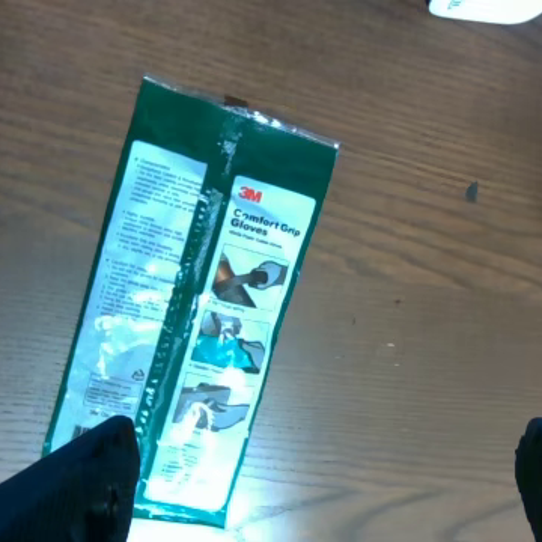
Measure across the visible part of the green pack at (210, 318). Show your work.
Physical size ≈ 13.3 cm
Edge pixels: (89, 281), (276, 338)
Size in the image = √((276 - 89)² + (338 - 281)²) = 195 px
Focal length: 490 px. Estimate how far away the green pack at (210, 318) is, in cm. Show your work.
Distance from the camera = focal length × physical size / size in the image = 490 × 13.3 / 195 = 33.4 cm
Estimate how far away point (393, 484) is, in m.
0.416
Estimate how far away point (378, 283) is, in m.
0.384
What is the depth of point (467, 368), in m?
0.416
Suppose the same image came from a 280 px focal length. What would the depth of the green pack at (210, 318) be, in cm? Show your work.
Distance from the camera = focal length × physical size / size in the image = 280 × 13.3 / 195 = 19.1 cm
